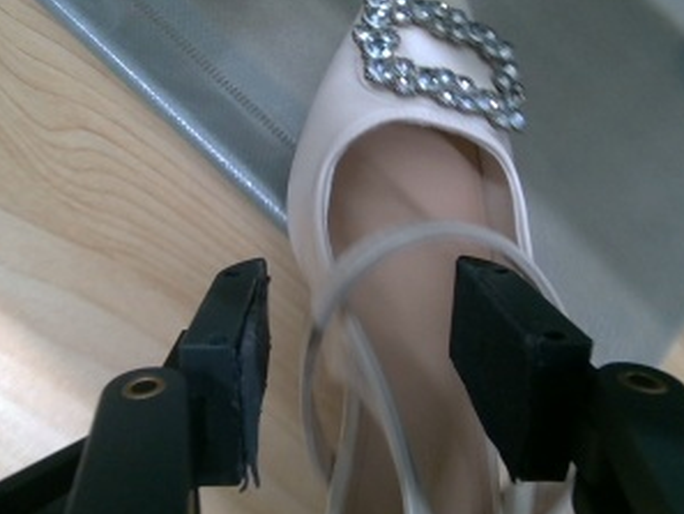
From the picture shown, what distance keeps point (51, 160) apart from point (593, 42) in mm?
238

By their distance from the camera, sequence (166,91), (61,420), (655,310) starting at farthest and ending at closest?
(655,310), (166,91), (61,420)

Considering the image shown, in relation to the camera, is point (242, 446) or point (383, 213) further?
point (383, 213)

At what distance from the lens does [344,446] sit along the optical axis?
0.550ft

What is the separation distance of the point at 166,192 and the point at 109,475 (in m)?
0.14

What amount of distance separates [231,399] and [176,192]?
0.12 meters

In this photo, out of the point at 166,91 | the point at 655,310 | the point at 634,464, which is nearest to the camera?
the point at 634,464

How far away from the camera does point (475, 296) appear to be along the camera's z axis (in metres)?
0.09

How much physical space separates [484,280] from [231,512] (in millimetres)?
124

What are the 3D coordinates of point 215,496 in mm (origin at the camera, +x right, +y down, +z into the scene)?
(-42, 79, 163)

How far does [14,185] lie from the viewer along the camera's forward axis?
16.6 centimetres

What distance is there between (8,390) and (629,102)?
0.909 feet

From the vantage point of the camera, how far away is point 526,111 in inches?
8.70

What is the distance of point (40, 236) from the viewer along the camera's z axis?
0.541ft

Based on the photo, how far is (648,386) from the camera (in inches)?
2.70

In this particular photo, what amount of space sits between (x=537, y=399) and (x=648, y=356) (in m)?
0.17

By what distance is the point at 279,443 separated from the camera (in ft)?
0.56

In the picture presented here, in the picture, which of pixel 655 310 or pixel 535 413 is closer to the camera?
pixel 535 413

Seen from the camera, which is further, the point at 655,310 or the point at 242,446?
the point at 655,310

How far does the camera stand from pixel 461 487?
0.15 metres

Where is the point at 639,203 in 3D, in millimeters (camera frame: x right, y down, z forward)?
(131, -23, 226)

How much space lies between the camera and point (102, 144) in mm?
176

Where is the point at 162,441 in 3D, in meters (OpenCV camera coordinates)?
(-0.021, 0.021, 0.056)
